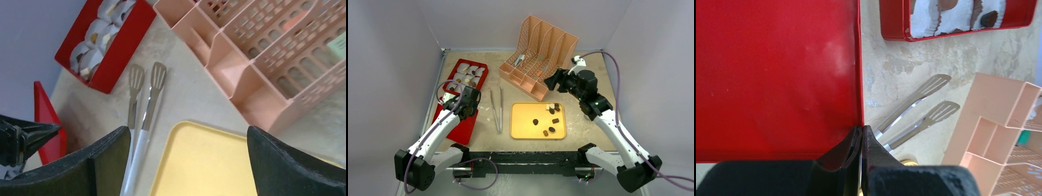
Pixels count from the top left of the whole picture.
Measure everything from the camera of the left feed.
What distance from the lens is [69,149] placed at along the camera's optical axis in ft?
2.074

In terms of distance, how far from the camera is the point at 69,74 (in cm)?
73.4

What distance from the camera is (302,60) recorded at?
37.8 centimetres

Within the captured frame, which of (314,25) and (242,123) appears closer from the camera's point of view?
(314,25)

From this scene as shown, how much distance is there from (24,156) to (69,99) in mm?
295

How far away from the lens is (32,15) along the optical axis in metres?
0.731

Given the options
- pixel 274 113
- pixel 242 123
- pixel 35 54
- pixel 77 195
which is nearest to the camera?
pixel 77 195

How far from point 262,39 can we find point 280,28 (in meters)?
0.033

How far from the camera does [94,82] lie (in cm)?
57.0

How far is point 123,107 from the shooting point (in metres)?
0.572

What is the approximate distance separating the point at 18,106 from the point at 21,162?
1.285 feet

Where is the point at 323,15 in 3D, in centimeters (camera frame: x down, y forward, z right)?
(-11.9, 32.9, 21.5)

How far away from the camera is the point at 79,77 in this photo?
0.631m

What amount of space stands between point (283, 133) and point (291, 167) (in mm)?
314

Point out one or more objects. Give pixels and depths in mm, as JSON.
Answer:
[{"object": "pink file organizer", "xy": [283, 36], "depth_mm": 322}]

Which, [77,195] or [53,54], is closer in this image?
[77,195]

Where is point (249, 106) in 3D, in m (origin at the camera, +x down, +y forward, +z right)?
(0.014, 0.403, 0.131)

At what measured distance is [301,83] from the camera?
370 mm
